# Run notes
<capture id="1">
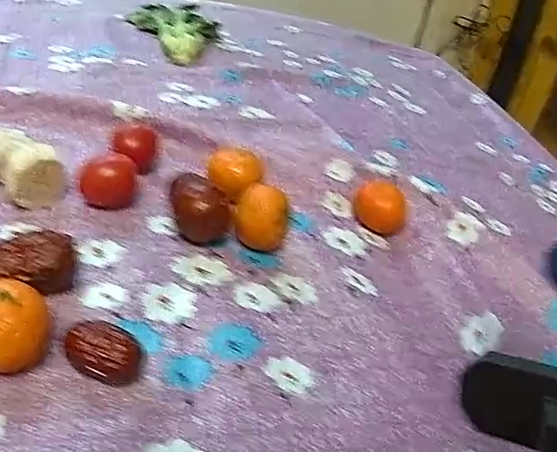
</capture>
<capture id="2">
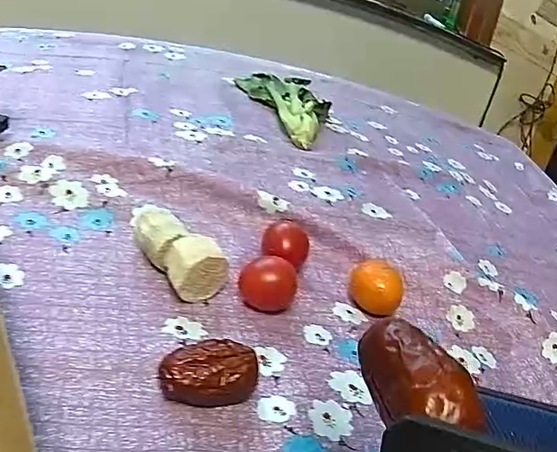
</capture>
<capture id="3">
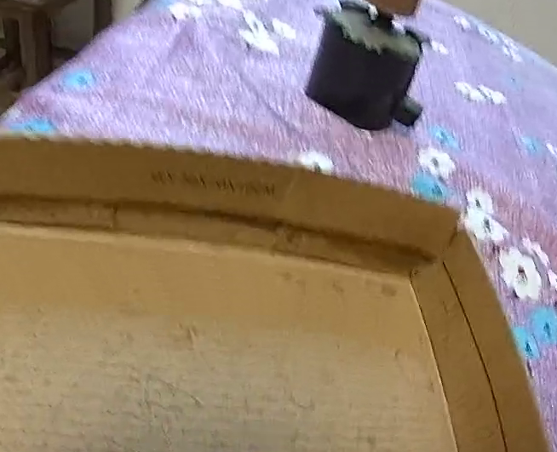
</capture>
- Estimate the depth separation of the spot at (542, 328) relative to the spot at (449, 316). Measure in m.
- approximately 0.040 meters
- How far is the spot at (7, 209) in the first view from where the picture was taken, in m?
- approximately 0.248 meters
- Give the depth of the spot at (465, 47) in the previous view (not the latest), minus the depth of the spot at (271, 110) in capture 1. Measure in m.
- 1.001 meters
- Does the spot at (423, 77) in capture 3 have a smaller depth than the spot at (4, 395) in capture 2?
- no
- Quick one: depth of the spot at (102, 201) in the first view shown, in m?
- approximately 0.260 meters
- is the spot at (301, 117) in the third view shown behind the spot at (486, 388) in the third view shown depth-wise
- yes
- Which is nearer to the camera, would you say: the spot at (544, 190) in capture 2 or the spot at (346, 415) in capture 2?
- the spot at (346, 415) in capture 2
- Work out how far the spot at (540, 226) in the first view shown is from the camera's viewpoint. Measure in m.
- approximately 0.432 meters
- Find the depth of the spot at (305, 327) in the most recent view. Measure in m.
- approximately 0.179 meters
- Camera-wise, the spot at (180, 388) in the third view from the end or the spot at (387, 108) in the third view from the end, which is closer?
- the spot at (180, 388) in the third view from the end
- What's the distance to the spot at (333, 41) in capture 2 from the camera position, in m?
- approximately 1.391 meters
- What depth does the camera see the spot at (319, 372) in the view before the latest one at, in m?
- approximately 0.259 meters
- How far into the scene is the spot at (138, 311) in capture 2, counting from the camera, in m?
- approximately 0.255 meters
